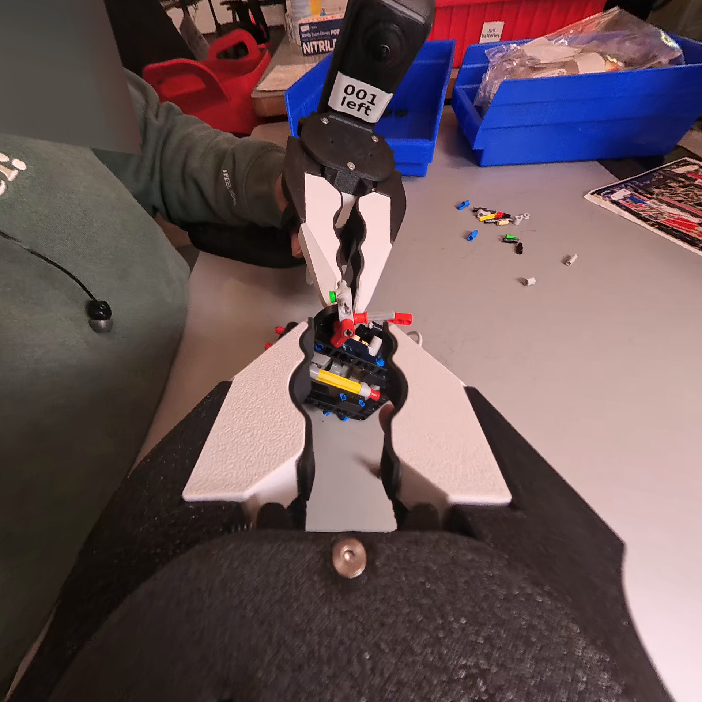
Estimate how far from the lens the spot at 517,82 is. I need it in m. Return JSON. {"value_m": 0.359}
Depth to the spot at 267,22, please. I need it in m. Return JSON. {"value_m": 3.775}
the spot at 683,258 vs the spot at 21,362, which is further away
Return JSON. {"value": "spot at 683,258"}
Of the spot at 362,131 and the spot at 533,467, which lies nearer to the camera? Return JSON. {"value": "spot at 533,467"}
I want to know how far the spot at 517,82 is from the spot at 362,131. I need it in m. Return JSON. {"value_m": 0.285}
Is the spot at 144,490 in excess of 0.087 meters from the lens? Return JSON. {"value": false}
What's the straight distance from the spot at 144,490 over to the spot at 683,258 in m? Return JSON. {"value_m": 0.471}
